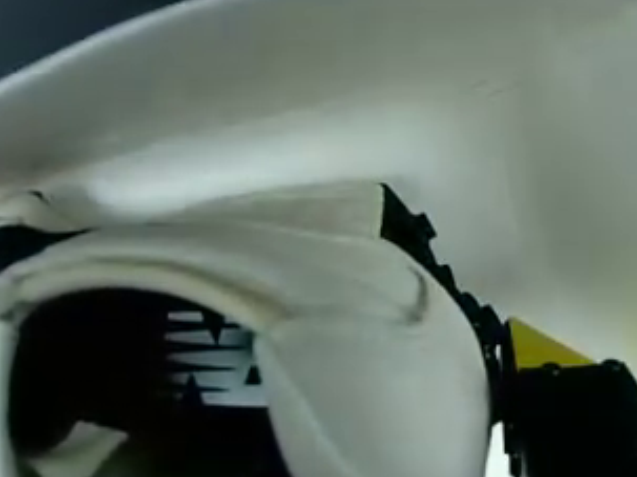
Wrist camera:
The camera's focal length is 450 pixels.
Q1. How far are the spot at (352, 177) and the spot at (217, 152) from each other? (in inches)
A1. The distance is about 2.2 inches.

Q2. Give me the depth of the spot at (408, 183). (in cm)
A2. The camera is 16.6 centimetres from the spot at (408, 183).

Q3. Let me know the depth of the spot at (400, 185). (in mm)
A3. Maybe 167 millimetres.

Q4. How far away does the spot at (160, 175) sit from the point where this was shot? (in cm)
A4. It's roughly 18.5 centimetres from the lens.

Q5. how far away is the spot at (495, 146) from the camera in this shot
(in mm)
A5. The spot at (495, 146) sits about 154 millimetres away.

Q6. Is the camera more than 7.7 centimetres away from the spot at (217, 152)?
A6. yes

